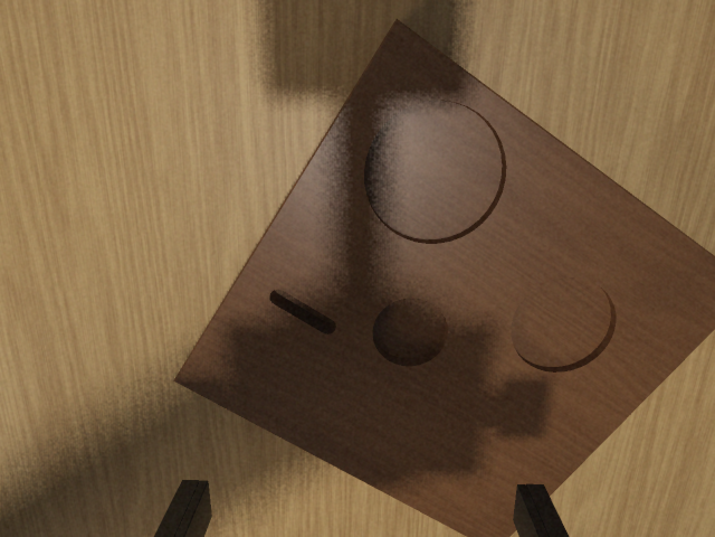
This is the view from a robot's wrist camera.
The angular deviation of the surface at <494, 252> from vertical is 90 deg.
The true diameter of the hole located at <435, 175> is 4 centimetres.
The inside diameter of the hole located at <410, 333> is 2 centimetres.
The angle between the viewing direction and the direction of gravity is 19 deg.
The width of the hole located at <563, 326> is 3 centimetres.
